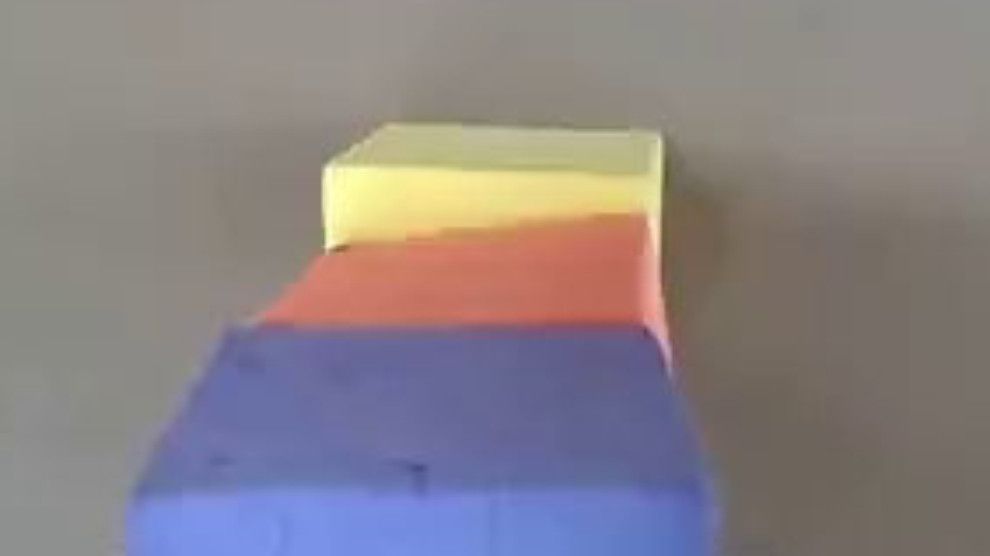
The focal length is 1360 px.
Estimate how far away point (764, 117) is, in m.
0.30
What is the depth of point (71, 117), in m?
0.31
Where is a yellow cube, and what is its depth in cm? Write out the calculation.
Position in the image: (414, 180)
Edge pixels: (322, 187), (661, 172)
Apparent span = √((661 − 322)² + (187 − 172)²) = 339 px
True span ≈ 6.4 cm
Depth = focal length × true span ÷ apparent span = 1360 × 6.4 ÷ 339 = 25.7 cm
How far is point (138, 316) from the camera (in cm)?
32.1
